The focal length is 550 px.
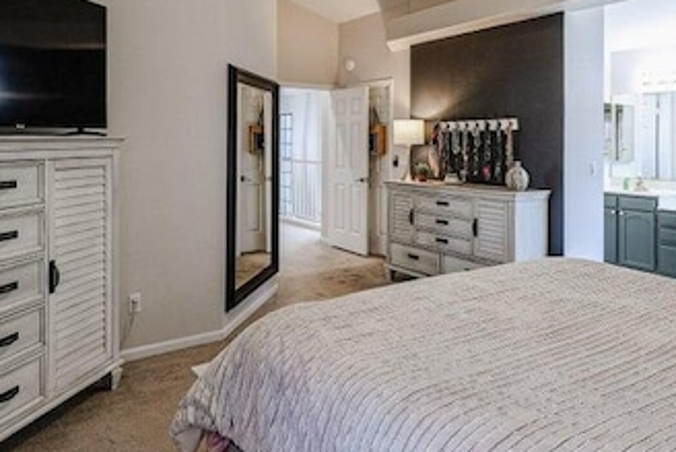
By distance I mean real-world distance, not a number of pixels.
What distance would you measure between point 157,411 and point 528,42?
389 cm

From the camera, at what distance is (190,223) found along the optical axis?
145 inches

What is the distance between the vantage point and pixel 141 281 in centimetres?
354

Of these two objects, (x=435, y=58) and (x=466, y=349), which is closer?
(x=466, y=349)

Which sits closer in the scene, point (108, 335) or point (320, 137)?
point (108, 335)

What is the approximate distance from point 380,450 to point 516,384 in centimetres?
37

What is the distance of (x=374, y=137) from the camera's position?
6261 mm

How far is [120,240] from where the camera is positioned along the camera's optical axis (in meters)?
3.41

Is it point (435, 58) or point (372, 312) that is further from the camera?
point (435, 58)

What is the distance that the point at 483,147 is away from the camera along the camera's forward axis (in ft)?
16.5

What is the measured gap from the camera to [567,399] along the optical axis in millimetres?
1310

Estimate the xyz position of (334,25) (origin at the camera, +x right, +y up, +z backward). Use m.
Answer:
(-0.03, 2.52, -6.63)

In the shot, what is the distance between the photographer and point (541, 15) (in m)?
4.33

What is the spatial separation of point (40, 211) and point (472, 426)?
2.13 metres

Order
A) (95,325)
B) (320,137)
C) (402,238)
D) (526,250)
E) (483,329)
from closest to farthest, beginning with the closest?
(483,329) → (95,325) → (526,250) → (402,238) → (320,137)

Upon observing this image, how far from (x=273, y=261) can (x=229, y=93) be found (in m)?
1.70

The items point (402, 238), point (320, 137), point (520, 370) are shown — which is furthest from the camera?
point (320, 137)

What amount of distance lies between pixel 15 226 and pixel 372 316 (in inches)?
62.8

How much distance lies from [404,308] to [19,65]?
2174 mm

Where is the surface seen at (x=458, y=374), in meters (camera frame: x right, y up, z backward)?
(0.30, -0.36, -1.43)

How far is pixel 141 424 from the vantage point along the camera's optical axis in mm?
2790

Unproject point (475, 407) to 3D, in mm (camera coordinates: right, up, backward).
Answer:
(299, -381, -1256)

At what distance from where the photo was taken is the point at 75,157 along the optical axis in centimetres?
268
